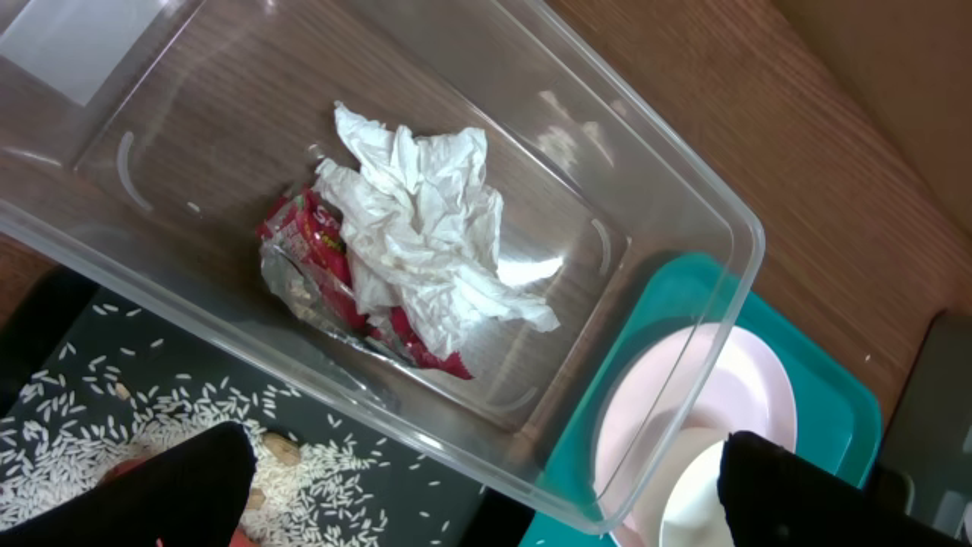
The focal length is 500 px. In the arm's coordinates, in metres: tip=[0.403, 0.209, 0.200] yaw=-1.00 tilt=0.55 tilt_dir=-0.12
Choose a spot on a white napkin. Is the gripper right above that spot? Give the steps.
White napkin: pixel (419, 207)
Spot straight below the gripper: (362, 324)
Error right in the picture ≈ 0.030 m
Error up in the picture ≈ 0.063 m
Picture right, in the arm's axes = (cos(yaw), sin(yaw)) = (cos(-1.00), sin(-1.00)) = (0.540, -0.841)
Picture up, in the arm's axes = (-sin(yaw), cos(yaw)) = (0.841, 0.540)
Move = error right × picture right + error up × picture up = 0.030 × (0.540, -0.841) + 0.063 × (0.841, 0.540) = (0.069, 0.009) m
Target = tip + move = (0.403, 0.209) + (0.069, 0.009) = (0.472, 0.218) m
Length of the move = √(0.069² + 0.009²) = 0.070 m
Lined up (within 0.02 m)? 0.070 ≥ 0.02, so no
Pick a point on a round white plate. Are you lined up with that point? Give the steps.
Round white plate: pixel (744, 401)
Spot straight below the gripper: (362, 324)
Error right in the picture ≈ 0.303 m
Error up in the picture ≈ -0.077 m
Picture right, in the arm's axes = (cos(yaw), sin(yaw)) = (cos(-1.00), sin(-1.00)) = (0.540, -0.841)
Picture up, in the arm's axes = (-sin(yaw), cos(yaw)) = (0.841, 0.540)
Move = error right × picture right + error up × picture up = 0.303 × (0.540, -0.841) + (-0.077) × (0.841, 0.540) = (0.099, -0.296) m
Target = tip + move = (0.403, 0.209) + (0.099, -0.296) = (0.502, -0.087) m
Length of the move = √(0.099² + (-0.296)²) = 0.312 m
Lined up (within 0.02 m)? 0.312 ≥ 0.02, so no
